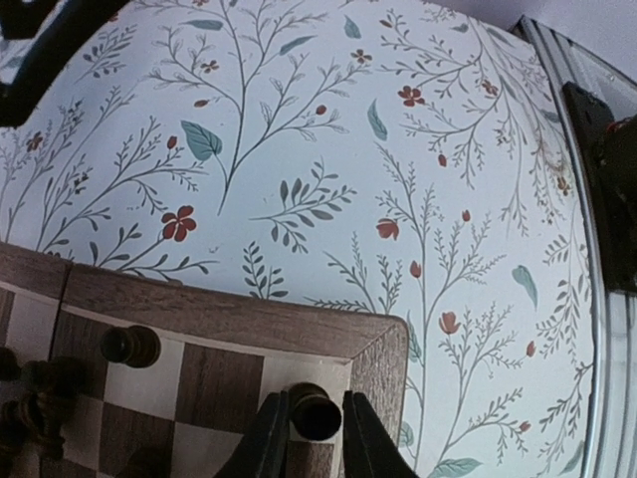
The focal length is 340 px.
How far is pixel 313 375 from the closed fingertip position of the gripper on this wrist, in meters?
0.024

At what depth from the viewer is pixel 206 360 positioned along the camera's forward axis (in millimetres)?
114

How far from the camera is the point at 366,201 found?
0.567ft

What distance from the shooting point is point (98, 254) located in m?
0.145

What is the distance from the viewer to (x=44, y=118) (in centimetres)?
16.8

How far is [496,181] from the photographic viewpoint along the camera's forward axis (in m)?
0.190

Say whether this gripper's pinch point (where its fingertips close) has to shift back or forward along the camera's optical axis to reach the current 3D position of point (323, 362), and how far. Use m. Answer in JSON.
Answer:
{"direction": "forward", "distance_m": 0.026}

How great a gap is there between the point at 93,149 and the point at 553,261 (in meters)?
0.286

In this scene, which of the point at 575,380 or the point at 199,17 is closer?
the point at 575,380

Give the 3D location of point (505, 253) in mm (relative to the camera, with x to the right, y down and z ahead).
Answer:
(108, 11, 174)

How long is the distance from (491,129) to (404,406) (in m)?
0.184

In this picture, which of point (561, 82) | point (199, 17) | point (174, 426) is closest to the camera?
point (174, 426)

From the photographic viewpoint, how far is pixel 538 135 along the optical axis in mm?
213

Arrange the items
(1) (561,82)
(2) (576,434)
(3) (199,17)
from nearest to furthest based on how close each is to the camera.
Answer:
(2) (576,434), (3) (199,17), (1) (561,82)

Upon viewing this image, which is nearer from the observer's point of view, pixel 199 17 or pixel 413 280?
pixel 413 280

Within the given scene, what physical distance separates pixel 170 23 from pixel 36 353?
0.767 feet

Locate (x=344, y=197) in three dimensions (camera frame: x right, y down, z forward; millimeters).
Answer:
(15, -19, 172)

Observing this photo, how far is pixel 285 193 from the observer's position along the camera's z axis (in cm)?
16.9

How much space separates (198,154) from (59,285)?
0.097m

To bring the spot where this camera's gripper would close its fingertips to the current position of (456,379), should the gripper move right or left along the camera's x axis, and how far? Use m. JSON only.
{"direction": "right", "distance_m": 0.068}

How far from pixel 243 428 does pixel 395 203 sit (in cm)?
12.9

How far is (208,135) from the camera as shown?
175mm

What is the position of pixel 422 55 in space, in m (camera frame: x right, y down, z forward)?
(0.080, -0.135, 0.223)

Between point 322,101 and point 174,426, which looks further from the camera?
point 322,101

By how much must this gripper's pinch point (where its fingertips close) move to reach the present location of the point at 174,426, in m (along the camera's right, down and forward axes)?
(-0.052, 0.019, 0.010)

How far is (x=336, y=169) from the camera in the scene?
17.7 centimetres

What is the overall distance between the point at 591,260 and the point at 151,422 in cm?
26.9
